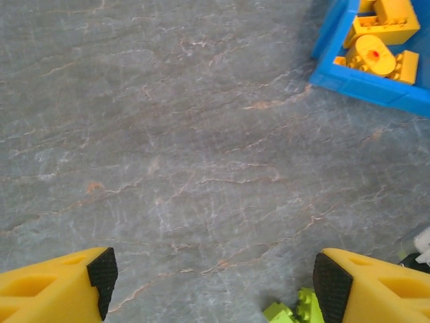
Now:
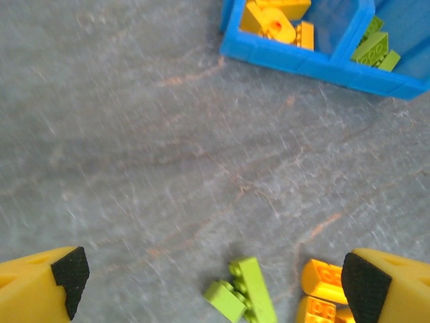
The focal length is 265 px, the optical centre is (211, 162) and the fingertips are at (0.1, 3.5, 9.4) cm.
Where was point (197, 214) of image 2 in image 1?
[267, 236]
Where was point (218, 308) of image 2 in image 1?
out of view
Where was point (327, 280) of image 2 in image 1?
out of view
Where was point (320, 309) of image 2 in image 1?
out of view
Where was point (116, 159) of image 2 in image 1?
[201, 174]
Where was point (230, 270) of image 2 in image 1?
[300, 296]
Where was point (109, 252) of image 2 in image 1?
[186, 255]
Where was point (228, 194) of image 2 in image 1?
[298, 222]
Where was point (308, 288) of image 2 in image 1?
out of view
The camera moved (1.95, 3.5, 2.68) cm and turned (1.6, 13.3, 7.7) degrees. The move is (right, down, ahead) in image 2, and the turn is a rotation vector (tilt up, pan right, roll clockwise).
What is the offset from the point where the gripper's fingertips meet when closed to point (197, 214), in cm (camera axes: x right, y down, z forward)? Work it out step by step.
In image 1: (267, 236)
Lens distortion: small
Corrected for the turn = (267, 236) rotated by (-1.6, -13.3, -7.7) degrees = (215, 238)
Parallax in y = 238 - 214 = 24 px
Pixels from centre = 238 - 162 = 76 px
Depth = (focal length × move down - pixels from centre × move ahead) / parallax = (265 × 3.5 - 76 × 2.68) / 24 = (927.5 - 203.68) / 24 = 723.82 / 24 = 30.2 cm
Right of the camera = (x - centre x) × depth / focal length = (197 - 211) × 30.2 / 265 = -1.6 cm
Down from the camera = (y - centre y) × depth / focal length = (214 - 162) × 30.2 / 265 = 5.9 cm
Offset = (right, down, depth) - fingertips = (-1.6, 5.9, 30.2) - (0.1, 3.5, 9.4) = (-1.7, 2.4, 20.8) cm
Is that point where the fingertips would close? no
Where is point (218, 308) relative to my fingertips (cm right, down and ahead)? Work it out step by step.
In image 1: out of view, so can't triangulate
Estimated depth ≈ 24.3 cm
Right of the camera ≈ 0.6 cm
Down from the camera ≈ 13.6 cm
Offset = (right, down, depth) - fingertips = (0.6, 13.6, 24.3) - (0.1, 3.5, 9.4) = (0.5, 10.1, 14.9) cm
Is that point where the fingertips would close? no
